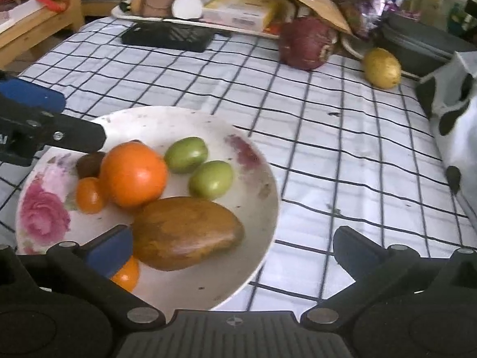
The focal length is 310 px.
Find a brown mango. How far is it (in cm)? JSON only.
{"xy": [177, 233], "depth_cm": 18.2}
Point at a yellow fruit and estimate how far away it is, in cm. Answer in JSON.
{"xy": [381, 67], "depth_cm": 37.6}
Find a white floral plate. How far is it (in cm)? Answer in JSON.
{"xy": [50, 219], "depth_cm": 21.0}
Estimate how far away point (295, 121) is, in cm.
33.4
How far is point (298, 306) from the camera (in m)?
0.19
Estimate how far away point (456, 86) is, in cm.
33.3
